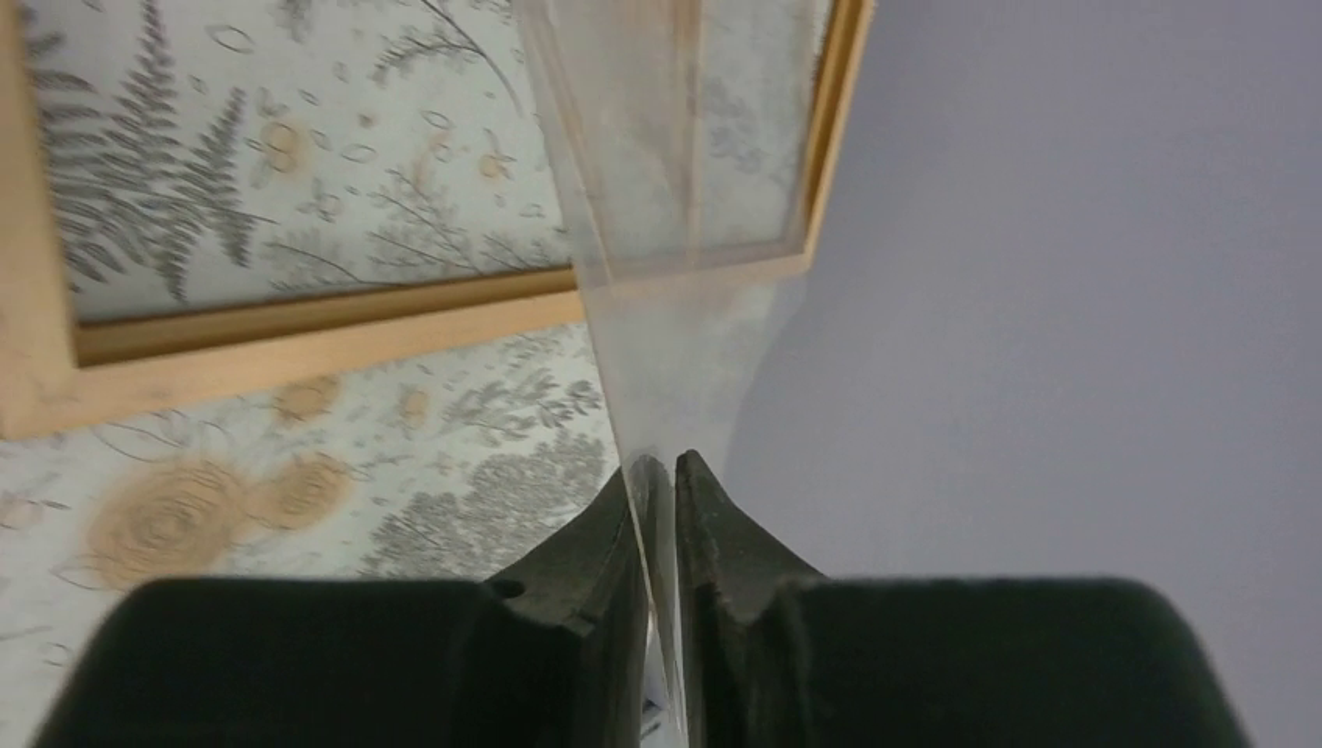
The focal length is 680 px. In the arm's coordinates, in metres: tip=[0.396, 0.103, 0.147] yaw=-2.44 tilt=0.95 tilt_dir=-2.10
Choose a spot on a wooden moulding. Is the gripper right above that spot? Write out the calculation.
Wooden moulding: pixel (89, 374)
Going straight down, the gripper lands at: (336, 301)
Offset right in the picture ≈ -0.067 m
Offset up in the picture ≈ 0.012 m (as if seen from straight overhead; perspective puts the point's pixel below the landing spot)
Picture right, in the arm's axes = (cos(yaw), sin(yaw)) = (cos(-2.44), sin(-2.44)) = (-0.764, -0.645)
Picture up, in the arm's axes = (-sin(yaw), cos(yaw)) = (0.645, -0.764)
Move = offset right · picture right + offset up · picture up = -0.067 · (-0.764, -0.645) + 0.012 · (0.645, -0.764) = (0.059, 0.034) m
New position = tip + move = (0.396, 0.103) + (0.059, 0.034) = (0.455, 0.137) m
Length of the move = √(0.059² + 0.034²) = 0.068 m
Lined up (within 0.02 m)? 0.068 ≥ 0.02, so no
